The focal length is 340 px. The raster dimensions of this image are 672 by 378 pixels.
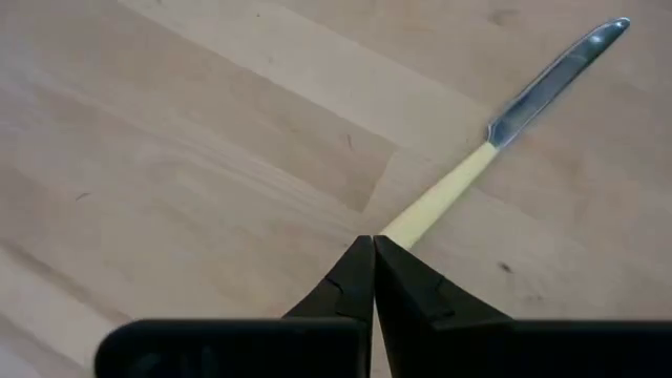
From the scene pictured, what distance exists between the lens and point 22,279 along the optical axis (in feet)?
0.80

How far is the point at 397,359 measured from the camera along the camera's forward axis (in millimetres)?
79

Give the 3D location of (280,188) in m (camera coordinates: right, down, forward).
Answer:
(-0.037, -0.002, 0.220)

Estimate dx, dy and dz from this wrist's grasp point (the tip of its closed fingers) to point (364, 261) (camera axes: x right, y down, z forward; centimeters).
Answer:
(-0.4, -0.1, -2.6)

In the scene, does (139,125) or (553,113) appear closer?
(553,113)

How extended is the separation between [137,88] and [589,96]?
29.0 centimetres

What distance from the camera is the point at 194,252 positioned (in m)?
0.23

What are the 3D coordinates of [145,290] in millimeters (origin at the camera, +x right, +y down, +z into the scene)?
(-132, 68, 231)

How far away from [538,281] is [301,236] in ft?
0.47

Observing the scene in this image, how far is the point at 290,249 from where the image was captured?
0.22 m

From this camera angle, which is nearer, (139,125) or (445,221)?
(445,221)

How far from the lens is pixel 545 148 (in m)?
0.20

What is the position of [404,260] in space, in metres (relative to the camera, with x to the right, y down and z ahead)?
(0.017, 0.017, 0.085)

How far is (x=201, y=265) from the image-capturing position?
0.23 meters

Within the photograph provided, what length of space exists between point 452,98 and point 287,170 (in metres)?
0.11

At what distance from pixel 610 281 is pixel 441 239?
9.8cm

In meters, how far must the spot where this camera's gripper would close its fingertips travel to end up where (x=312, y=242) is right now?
0.11

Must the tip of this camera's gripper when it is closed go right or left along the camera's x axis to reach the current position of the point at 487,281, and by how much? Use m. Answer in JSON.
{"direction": "right", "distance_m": 0.079}

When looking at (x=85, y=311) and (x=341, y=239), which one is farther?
(x=85, y=311)

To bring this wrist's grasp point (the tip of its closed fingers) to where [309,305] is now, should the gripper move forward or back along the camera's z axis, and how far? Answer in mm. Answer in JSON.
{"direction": "back", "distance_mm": 46}

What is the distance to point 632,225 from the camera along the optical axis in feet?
0.63

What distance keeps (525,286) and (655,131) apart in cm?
11.5

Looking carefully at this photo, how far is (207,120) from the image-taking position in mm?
227

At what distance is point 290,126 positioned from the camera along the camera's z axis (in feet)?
0.72

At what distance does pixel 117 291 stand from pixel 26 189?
102 mm
